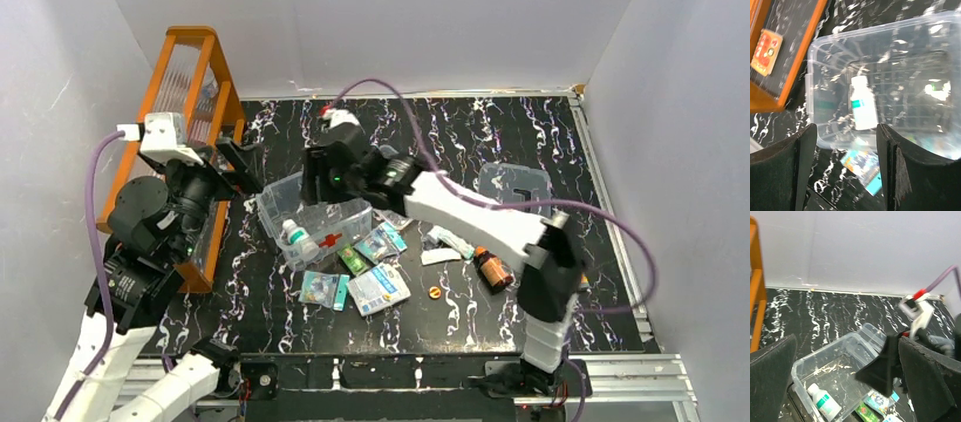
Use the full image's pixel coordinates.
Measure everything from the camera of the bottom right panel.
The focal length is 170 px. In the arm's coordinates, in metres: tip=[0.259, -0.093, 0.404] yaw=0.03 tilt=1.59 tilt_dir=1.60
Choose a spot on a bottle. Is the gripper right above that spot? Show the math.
Bottle: pixel (823, 402)
Going straight down, the gripper lands at: (811, 411)
Gap right in the image: about 0.034 m
Gap up in the image: about 0.040 m
Image right, in the arm's axes = (cos(yaw), sin(yaw)) = (cos(0.03), sin(0.03)) = (1.000, 0.030)
Image up, in the arm's axes = (-sin(yaw), cos(yaw)) = (-0.030, 1.000)
Move = gap right * image right + gap up * image up = 0.034 * (1.000, 0.030) + 0.040 * (-0.030, 1.000) = (0.033, 0.041) m
Target = tip + move = (0.259, -0.093) + (0.033, 0.041) = (0.292, -0.052) m
Distance to move = sqrt(0.033^2 + 0.041^2) = 0.053 m
Lined up (within 0.02 m)? 0.053 >= 0.02, so no
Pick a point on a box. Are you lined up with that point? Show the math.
Box: pixel (839, 369)
Going straight down, the gripper lands at: (811, 411)
Gap right in the image: about 0.080 m
Gap up in the image: about 0.153 m
Image right, in the arm's axes = (cos(yaw), sin(yaw)) = (cos(0.03), sin(0.03)) = (1.000, 0.030)
Image up, in the arm's axes = (-sin(yaw), cos(yaw)) = (-0.030, 1.000)
Move = gap right * image right + gap up * image up = 0.080 * (1.000, 0.030) + 0.153 * (-0.030, 1.000) = (0.075, 0.155) m
Target = tip + move = (0.259, -0.093) + (0.075, 0.155) = (0.334, 0.062) m
Distance to move = sqrt(0.075^2 + 0.155^2) = 0.172 m
Lined up (within 0.02 m)? 0.172 >= 0.02, so no
